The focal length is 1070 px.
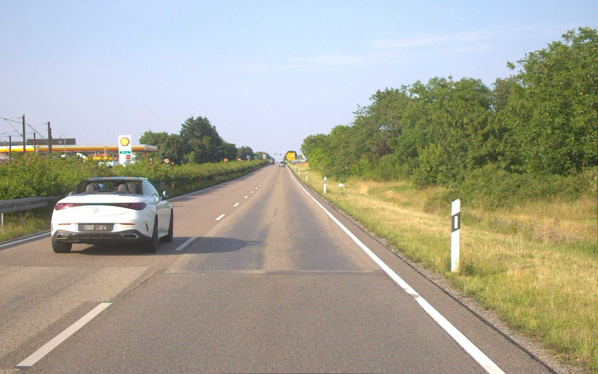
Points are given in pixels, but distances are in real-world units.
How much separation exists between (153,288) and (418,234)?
478 inches

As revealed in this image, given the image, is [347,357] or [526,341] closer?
[347,357]

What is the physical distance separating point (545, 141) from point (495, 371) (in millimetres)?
59566

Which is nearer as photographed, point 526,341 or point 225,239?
point 526,341

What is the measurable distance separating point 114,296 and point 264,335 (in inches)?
139

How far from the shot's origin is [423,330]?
33.3 ft

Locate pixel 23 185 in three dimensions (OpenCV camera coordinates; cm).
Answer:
(-735, 7, 2866)

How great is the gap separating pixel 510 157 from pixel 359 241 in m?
36.3

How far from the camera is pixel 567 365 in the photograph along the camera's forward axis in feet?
28.7

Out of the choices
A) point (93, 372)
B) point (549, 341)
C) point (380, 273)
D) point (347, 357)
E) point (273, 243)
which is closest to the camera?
point (93, 372)

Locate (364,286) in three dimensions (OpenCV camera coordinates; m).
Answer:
(0.89, 1.36, 14.09)

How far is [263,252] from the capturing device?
1970cm

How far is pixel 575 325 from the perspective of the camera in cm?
1090

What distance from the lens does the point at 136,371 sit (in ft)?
26.6

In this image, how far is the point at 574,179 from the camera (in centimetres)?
5443

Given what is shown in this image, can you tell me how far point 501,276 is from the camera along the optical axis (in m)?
16.4

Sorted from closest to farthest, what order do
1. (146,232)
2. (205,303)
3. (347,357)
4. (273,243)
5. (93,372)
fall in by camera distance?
(93,372) → (347,357) → (205,303) → (146,232) → (273,243)

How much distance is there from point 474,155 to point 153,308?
162ft

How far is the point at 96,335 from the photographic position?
391 inches

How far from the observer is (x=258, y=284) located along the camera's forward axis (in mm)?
14323

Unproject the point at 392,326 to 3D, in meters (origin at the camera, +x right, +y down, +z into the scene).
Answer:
(0.94, 1.40, 10.51)

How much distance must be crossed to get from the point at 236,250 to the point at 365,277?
18.6 feet

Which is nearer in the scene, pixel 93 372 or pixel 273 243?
pixel 93 372
